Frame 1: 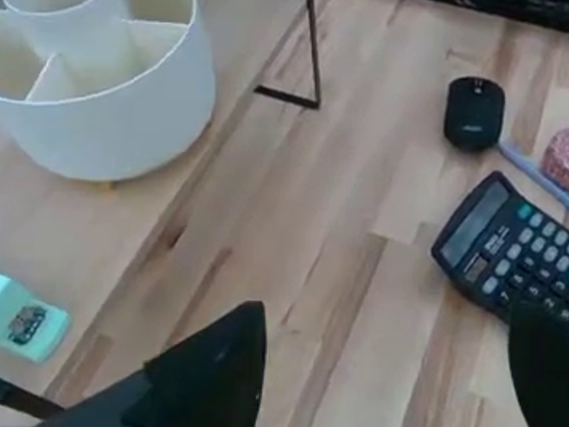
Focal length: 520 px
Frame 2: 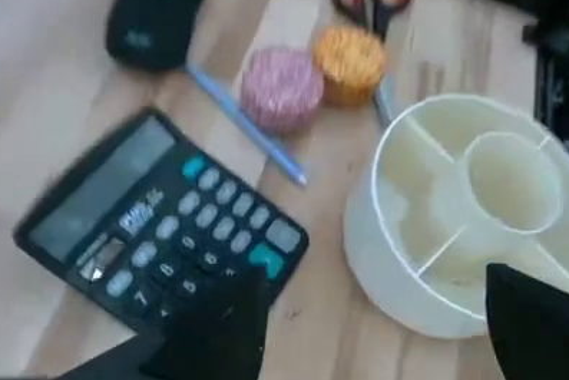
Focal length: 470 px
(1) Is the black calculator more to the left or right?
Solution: Left
